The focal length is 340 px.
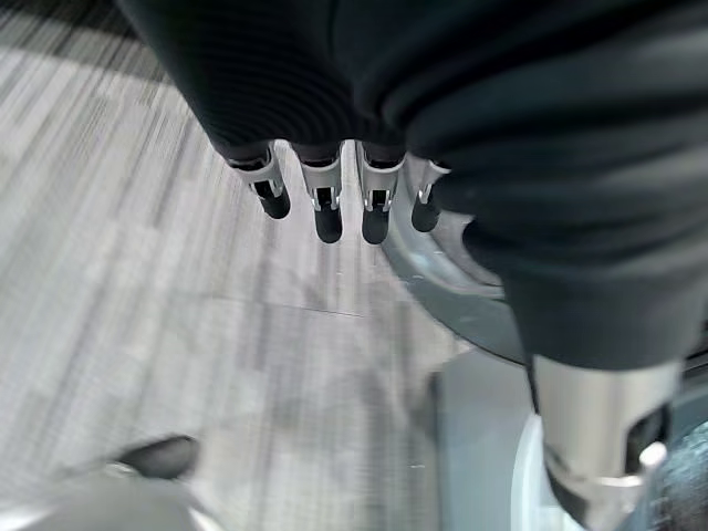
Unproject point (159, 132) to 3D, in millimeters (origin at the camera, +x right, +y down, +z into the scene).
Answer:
(-406, -310, 700)

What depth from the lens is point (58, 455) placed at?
17.43 inches

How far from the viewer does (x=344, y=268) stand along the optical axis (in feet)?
2.255

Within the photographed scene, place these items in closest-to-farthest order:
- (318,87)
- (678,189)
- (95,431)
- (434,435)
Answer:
(678,189), (318,87), (95,431), (434,435)

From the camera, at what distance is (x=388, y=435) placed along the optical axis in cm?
57.3

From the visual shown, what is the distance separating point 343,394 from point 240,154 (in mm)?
522

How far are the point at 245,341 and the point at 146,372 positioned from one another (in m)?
0.142

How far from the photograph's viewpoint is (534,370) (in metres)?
0.076

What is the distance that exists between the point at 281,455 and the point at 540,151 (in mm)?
560

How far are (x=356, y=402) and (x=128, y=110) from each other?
0.730 metres

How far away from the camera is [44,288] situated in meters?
0.518

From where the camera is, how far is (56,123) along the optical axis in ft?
2.110

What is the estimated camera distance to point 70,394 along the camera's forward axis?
1.555 ft

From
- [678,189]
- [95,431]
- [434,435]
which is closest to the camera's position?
[678,189]

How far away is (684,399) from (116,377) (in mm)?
662

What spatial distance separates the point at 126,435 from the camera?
18.66 inches

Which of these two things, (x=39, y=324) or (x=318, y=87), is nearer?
(x=318, y=87)

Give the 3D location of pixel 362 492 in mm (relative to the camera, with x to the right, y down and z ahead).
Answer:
(1, 315, 528)

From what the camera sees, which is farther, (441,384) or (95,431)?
(441,384)

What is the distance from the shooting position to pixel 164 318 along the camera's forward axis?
551 millimetres

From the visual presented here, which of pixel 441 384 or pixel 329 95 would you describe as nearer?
pixel 329 95

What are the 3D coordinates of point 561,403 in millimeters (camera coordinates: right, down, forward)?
(42, 25, 73)

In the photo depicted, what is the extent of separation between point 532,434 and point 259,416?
37.9 centimetres
